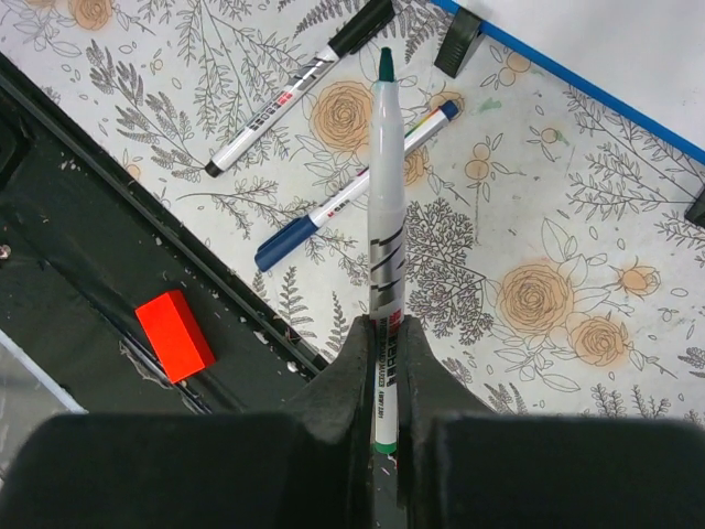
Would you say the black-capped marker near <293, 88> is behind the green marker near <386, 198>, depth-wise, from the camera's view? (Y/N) Y
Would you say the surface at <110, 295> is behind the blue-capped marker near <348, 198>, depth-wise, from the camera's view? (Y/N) Y
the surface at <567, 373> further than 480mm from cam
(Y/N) N
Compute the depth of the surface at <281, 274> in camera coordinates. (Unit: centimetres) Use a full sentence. The estimated depth of the surface at <281, 274> from the camera is 28.7cm.
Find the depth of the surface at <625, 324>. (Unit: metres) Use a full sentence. From the viewpoint of this photo, the surface at <625, 324> is 0.245m away.
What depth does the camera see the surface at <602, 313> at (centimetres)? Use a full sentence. The distance from the camera to the surface at <602, 313> is 24.7cm.
